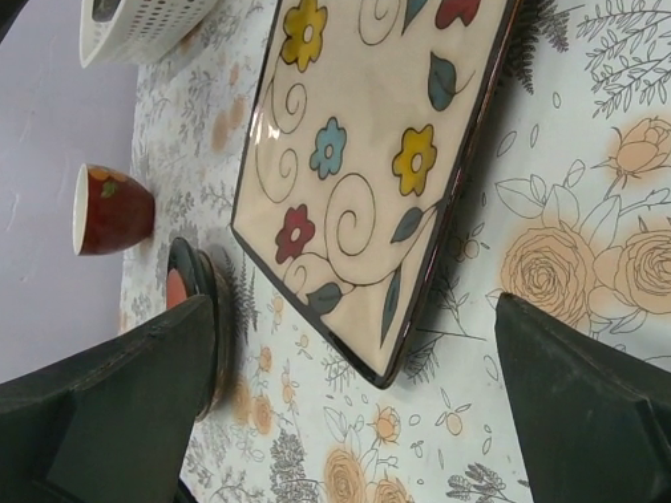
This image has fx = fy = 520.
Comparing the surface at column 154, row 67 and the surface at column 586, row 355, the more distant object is the surface at column 154, row 67.
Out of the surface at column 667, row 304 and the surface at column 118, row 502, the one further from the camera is the surface at column 667, row 304.
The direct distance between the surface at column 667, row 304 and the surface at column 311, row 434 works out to 0.226 meters.
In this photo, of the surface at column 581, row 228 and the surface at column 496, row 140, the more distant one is the surface at column 496, row 140.
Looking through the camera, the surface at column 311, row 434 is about 0.322 meters away.
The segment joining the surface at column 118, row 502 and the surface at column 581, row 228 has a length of 0.159 meters.
